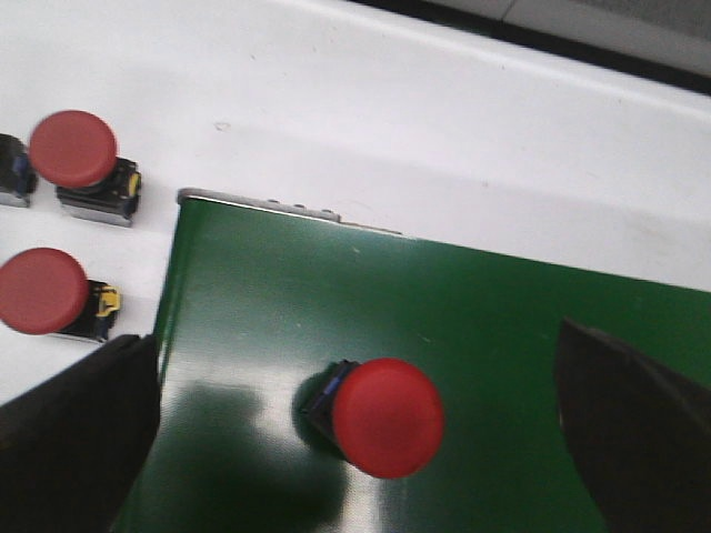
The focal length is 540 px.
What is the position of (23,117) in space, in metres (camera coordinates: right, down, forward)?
(-0.197, -0.074, 0.325)

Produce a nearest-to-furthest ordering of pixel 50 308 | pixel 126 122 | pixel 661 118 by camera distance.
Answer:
1. pixel 50 308
2. pixel 126 122
3. pixel 661 118

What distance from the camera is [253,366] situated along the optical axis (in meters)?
0.25

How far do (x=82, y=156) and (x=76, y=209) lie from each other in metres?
0.06

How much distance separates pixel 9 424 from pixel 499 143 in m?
0.36

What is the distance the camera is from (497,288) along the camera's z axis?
0.28 meters

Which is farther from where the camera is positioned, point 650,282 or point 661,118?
point 661,118

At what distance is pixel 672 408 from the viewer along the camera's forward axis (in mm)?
73

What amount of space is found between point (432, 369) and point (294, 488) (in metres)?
0.08

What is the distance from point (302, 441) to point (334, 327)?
53mm

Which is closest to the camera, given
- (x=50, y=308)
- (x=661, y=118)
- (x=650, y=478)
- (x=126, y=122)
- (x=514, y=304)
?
(x=650, y=478)

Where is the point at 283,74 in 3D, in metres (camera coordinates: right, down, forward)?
(-0.049, -0.112, 0.366)

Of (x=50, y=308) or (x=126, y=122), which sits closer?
(x=50, y=308)

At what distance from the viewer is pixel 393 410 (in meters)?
0.17

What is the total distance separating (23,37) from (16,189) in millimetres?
112

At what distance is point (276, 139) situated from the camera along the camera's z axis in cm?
35.2

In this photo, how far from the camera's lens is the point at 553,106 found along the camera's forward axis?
0.40 metres

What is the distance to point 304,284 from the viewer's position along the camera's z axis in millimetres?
262

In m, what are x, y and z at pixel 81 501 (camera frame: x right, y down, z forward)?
(-0.037, 0.035, 0.075)

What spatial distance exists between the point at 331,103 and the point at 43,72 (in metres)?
0.18

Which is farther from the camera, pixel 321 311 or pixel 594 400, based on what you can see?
pixel 321 311

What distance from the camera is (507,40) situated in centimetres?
41.3

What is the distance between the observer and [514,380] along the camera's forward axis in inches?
10.62
